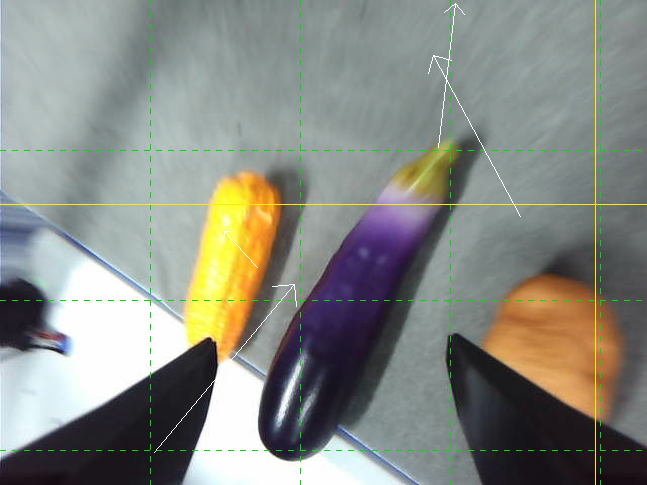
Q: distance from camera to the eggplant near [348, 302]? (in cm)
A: 24.9
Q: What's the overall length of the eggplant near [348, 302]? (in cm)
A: 17.8
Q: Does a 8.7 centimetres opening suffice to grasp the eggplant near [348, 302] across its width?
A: yep
